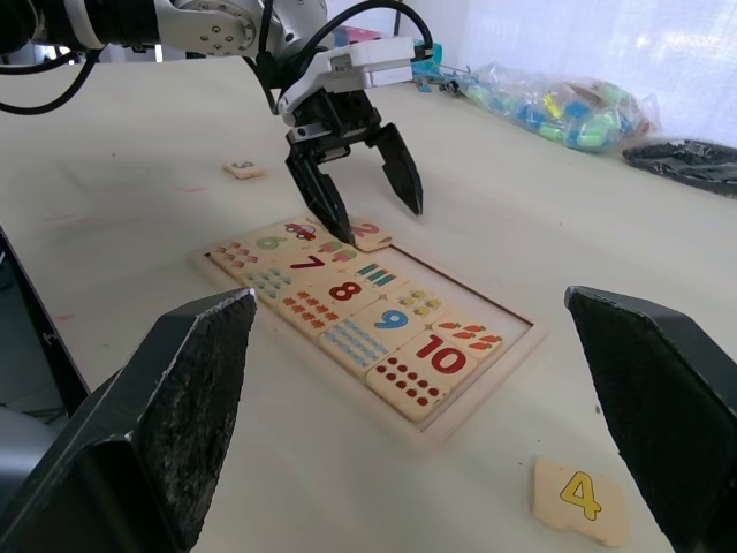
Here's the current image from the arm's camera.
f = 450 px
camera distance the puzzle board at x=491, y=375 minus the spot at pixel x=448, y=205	-18 centimetres
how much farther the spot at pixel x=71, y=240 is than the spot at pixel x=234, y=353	23 centimetres
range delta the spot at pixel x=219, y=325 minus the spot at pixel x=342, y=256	-25 centimetres
